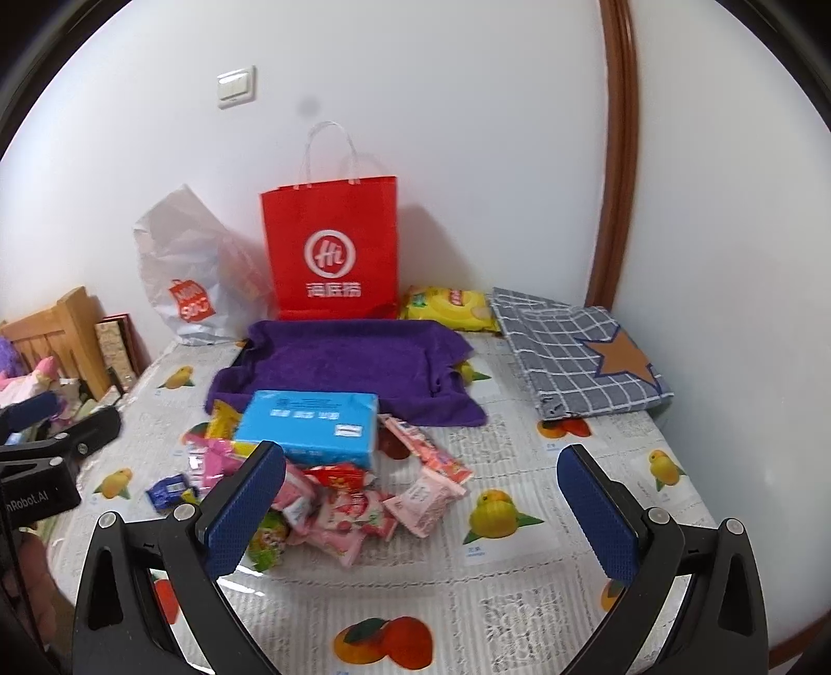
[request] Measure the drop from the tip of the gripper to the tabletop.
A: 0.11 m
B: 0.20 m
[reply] B
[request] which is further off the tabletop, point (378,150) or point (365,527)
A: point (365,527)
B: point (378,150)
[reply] B
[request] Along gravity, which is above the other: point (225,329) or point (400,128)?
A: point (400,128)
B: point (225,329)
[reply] A
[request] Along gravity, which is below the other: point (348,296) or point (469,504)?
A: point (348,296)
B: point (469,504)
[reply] B
